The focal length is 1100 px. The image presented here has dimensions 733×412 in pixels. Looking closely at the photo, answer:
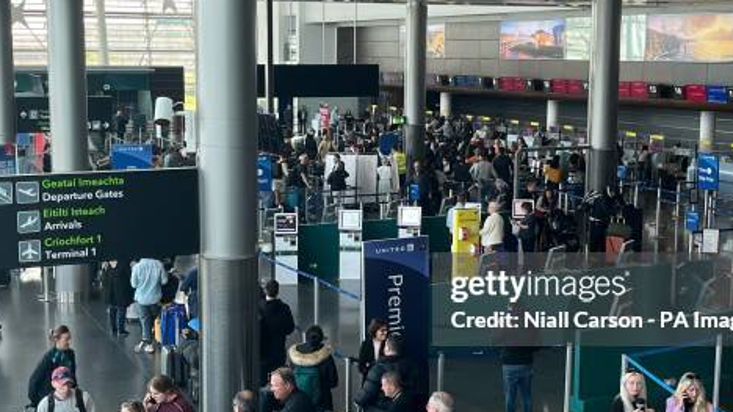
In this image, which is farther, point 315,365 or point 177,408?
point 315,365

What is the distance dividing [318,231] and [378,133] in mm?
16163

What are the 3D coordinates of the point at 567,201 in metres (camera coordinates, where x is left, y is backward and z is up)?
(-4.32, -23.62, 0.10)

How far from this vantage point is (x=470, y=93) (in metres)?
40.9

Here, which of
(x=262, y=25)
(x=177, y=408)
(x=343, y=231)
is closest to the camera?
(x=177, y=408)

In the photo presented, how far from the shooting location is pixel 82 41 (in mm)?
16214

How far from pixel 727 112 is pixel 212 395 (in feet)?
73.9

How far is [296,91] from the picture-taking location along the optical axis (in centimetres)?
2909

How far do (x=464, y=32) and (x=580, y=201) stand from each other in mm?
18544

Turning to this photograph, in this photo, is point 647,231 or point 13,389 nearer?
point 13,389

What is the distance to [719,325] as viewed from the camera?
13.1m

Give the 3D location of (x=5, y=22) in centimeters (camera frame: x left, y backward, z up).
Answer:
(700, -2115, 356)

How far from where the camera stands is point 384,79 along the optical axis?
46073 mm

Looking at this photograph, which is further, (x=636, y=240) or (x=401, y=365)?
(x=636, y=240)

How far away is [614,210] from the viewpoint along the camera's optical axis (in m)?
18.9

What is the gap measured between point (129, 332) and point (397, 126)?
2119cm

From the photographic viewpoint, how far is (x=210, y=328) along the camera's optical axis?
9917 millimetres

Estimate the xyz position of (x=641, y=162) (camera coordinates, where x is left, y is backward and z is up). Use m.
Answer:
(-6.96, -27.90, 1.11)

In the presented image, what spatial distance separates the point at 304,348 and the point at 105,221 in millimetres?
2058

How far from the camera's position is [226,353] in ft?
32.6

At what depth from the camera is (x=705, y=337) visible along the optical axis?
1286cm

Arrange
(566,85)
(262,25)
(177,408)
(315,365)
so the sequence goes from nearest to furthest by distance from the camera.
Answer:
(177,408), (315,365), (566,85), (262,25)

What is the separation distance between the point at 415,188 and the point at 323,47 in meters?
27.9
